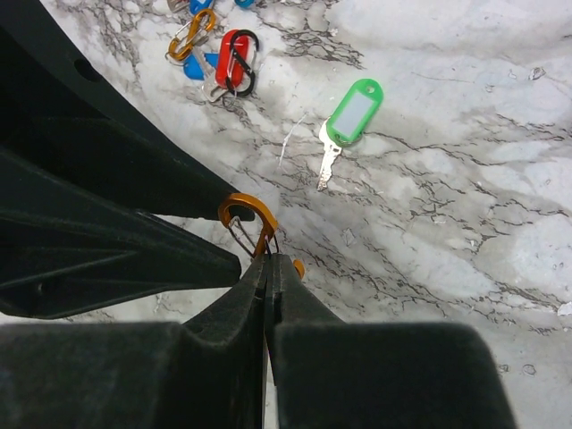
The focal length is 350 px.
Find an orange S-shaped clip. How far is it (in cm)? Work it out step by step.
Pixel: (245, 200)
Edge pixels: (229, 196), (268, 244)
Size in the image = sqrt((268 - 229)**2 + (244 - 196)**2) = 62 px
Actual size ~ 2.5 cm
Depth = focal length * actual size / size in the image = 350 * 2.5 / 62 = 14.1 cm
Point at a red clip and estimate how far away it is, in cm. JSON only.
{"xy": [237, 71], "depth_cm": 27.1}
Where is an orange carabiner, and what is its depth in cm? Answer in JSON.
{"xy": [180, 49], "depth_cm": 30.0}
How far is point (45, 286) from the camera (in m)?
0.133
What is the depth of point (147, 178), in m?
0.139
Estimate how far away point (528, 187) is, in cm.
19.6
